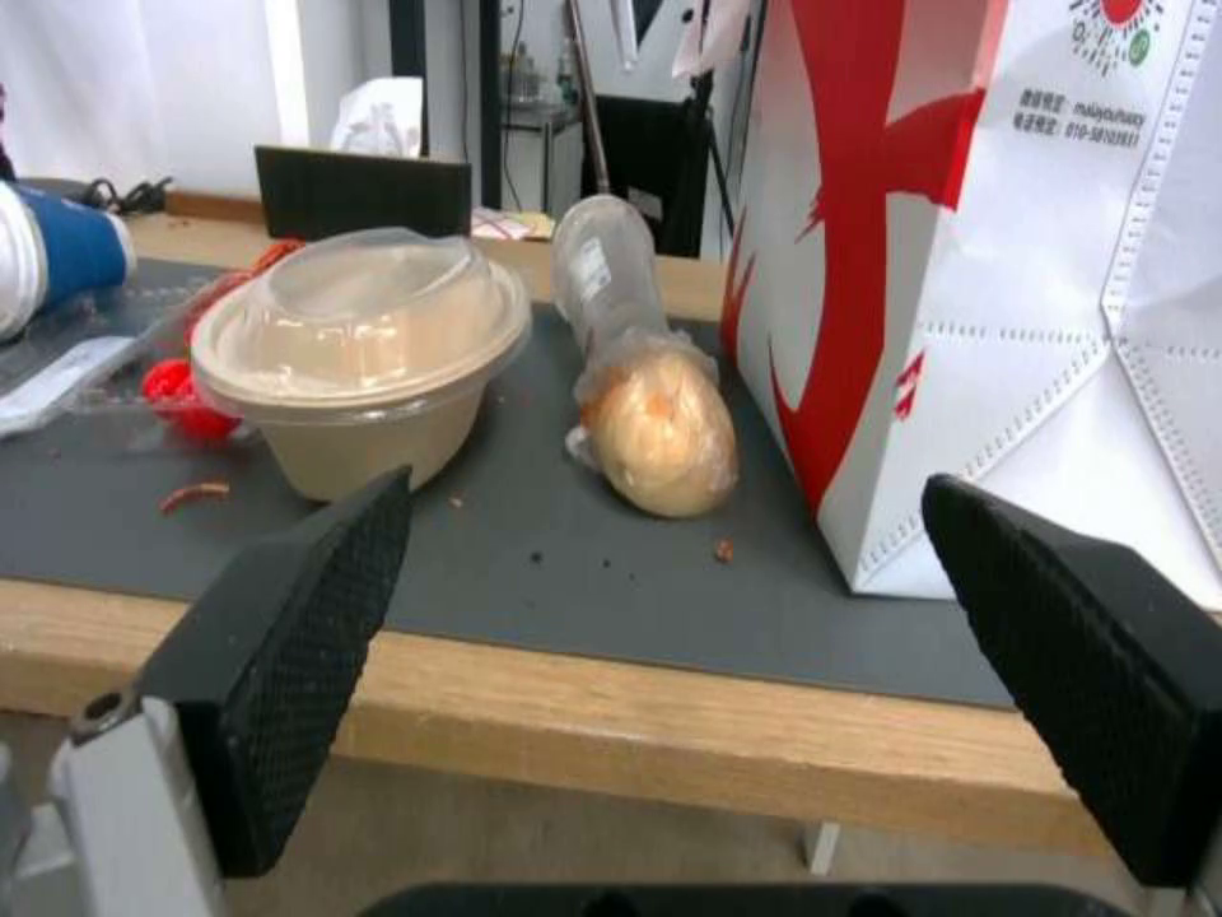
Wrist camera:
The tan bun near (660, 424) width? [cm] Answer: It measures about 6.9 cm.
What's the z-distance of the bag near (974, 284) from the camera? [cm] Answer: 24.0 cm from the camera.
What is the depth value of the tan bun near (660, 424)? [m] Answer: Somewhere near 0.317 m.
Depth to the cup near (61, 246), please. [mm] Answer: I'd say 457 mm.
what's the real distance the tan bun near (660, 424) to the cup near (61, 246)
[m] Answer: It comes to 0.473 m.
